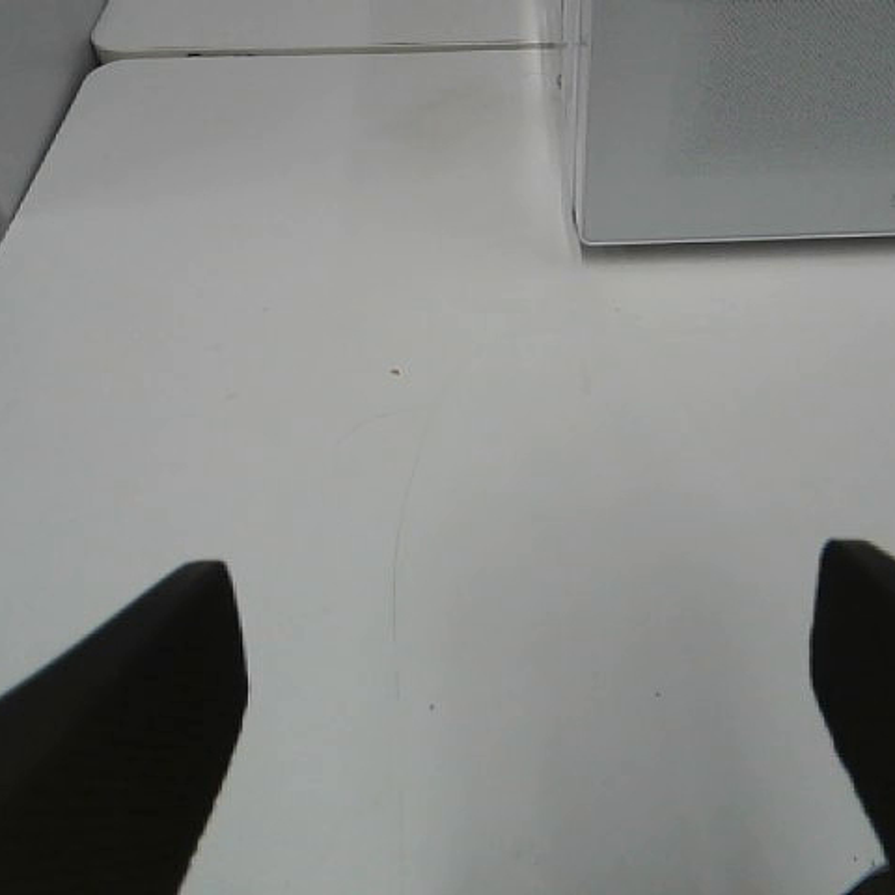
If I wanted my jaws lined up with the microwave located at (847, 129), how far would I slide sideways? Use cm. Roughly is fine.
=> Right by 17 cm
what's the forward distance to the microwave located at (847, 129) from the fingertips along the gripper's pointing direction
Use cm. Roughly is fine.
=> 39 cm
